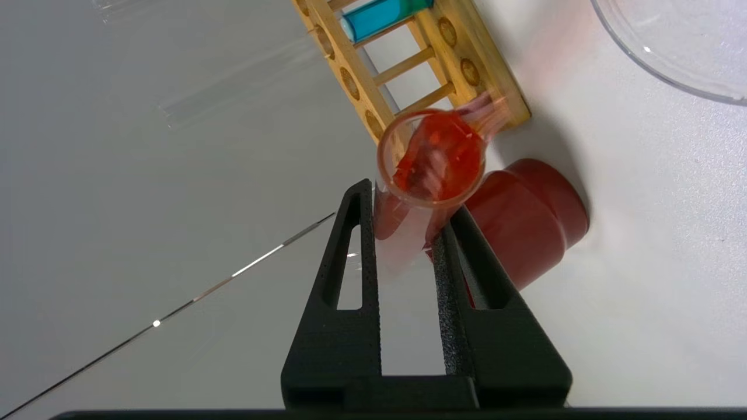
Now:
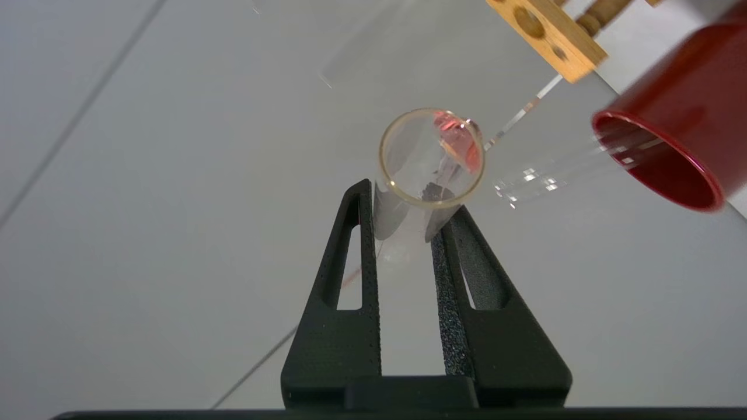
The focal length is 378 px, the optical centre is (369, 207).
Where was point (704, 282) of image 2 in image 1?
hidden
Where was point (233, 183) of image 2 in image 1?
[39, 185]
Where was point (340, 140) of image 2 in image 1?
[190, 169]
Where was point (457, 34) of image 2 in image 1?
[330, 104]
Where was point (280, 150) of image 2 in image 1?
[115, 162]
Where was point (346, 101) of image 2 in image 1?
[206, 132]
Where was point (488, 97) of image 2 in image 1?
[346, 167]
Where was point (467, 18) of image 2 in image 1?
[342, 92]
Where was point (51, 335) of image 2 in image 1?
out of view
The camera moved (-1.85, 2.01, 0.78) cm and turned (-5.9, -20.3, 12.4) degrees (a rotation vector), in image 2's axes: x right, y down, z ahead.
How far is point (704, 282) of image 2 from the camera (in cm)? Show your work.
In image 1: hidden, so can't triangulate
Depth by eye: about 40.0 cm
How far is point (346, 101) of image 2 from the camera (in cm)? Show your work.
In image 1: (206, 132)
Lens distortion: small
Corrected for the turn = (206, 132) rotated by (5.9, 20.3, -12.4) degrees = (331, 120)
Shift in y = 120 - 101 = 19 px
Pixels from centre = 120 - 207 = -87 px
Depth = (focal length * move down - pixels from centre * move ahead) / shift = (378 * 2.01 - (-87) * 0.78) / 19 = (759.78 - (-67.86)) / 19 = 827.64 / 19 = 43.6 cm
